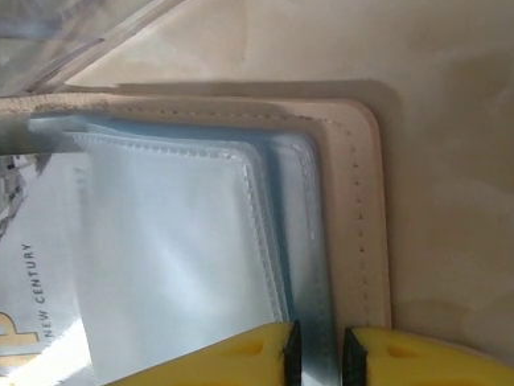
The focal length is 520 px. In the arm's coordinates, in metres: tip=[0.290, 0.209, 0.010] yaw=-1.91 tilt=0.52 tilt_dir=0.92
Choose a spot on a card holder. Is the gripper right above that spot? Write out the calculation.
Card holder: pixel (360, 210)
Where the gripper would land: (330, 346)
Gap right in the image ≈ 0.006 m
Gap up in the image ≈ 0.028 m
Image right, in the arm's axes = (cos(yaw), sin(yaw)) = (cos(-1.91), sin(-1.91)) = (-0.333, -0.943)
Image up, in the arm's axes = (-sin(yaw), cos(yaw)) = (0.943, -0.333)
Move = gap right · image right + gap up · image up = 0.006 · (-0.333, -0.943) + 0.028 · (0.943, -0.333) = (0.024, -0.015) m
Goal = tip + move = (0.290, 0.209) + (0.024, -0.015) = (0.314, 0.194) m
Length of the move = √(0.024² + (-0.015)²) = 0.028 m
Lined up (within 0.02 m)? 0.028 ≥ 0.02, so no
